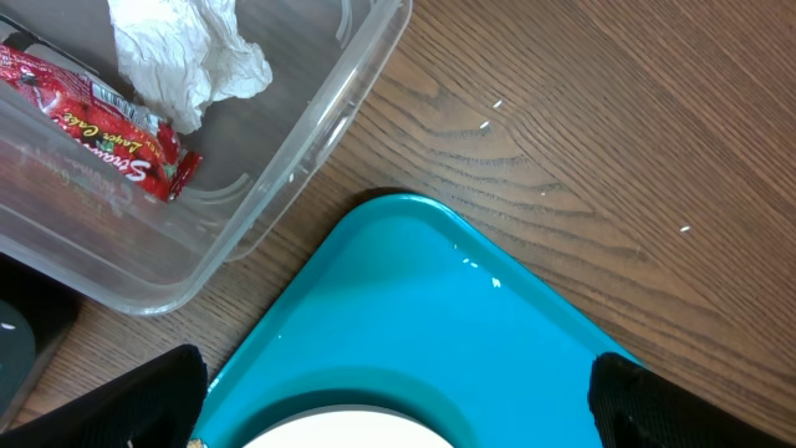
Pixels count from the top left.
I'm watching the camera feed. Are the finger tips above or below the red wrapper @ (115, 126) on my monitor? below
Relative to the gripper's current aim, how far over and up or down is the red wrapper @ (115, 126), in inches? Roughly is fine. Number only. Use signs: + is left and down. +5, -1
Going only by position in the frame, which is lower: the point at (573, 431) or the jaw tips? the point at (573, 431)
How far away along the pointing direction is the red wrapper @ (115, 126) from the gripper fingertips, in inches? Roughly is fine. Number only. 5
